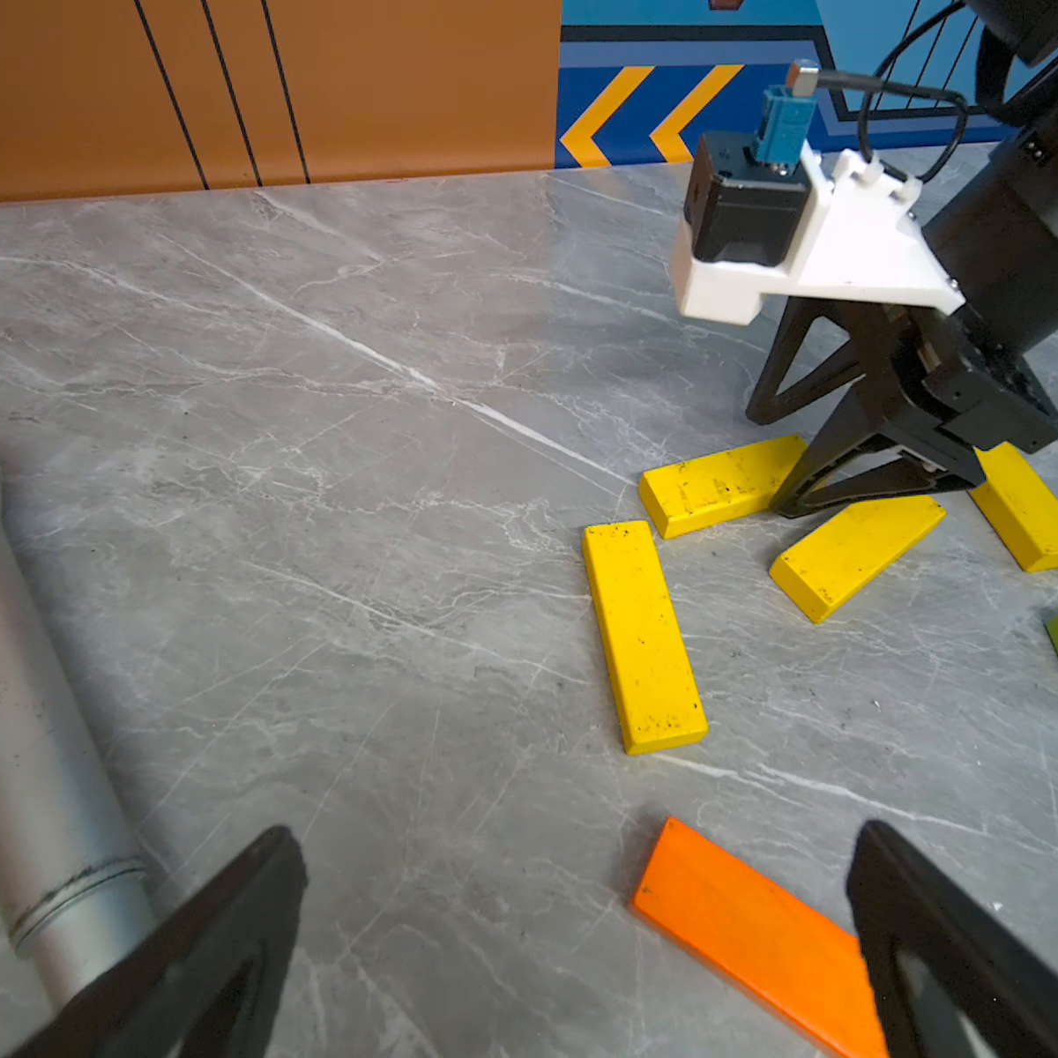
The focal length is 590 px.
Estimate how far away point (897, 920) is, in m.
0.084
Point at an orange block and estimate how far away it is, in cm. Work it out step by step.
Location: (725, 912)
Opposite edges: (740, 988), (802, 903)
Apparent size = √((802 − 740)² + (988 − 903)²) = 105 px
Actual size ≈ 3.1 cm
Depth = focal length × actual size / apparent size = 590 × 3.1 / 105 = 17.4 cm
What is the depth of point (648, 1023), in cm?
17.9
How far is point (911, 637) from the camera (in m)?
0.263
